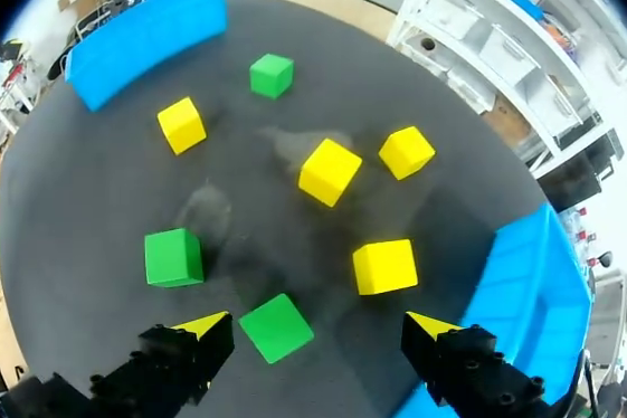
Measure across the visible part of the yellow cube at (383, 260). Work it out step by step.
True size ≈ 3.0 cm
Opposite edges: (380, 241), (388, 292)
Size in the image = √((388 − 380)² + (292 − 241)²) = 52 px
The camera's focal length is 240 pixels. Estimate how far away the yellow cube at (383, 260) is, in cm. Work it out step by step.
Depth = focal length × true size / size in the image = 240 × 3.0 / 52 = 13.8 cm
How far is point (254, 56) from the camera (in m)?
0.205
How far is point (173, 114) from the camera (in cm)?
13.8
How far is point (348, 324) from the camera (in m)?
0.148
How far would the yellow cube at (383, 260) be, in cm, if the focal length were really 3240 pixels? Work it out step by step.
Depth = focal length × true size / size in the image = 3240 × 3.0 / 52 = 186.9 cm
